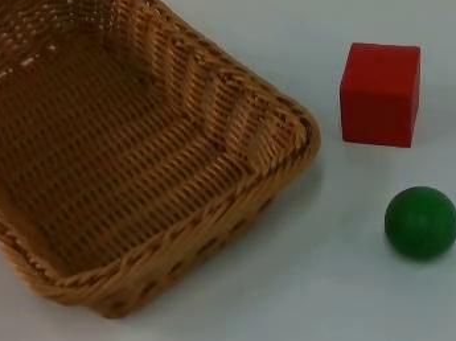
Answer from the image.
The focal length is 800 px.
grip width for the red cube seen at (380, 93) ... 4.9 cm.
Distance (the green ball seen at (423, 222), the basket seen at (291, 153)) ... 8.5 cm.
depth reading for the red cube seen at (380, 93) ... 50.7 cm.
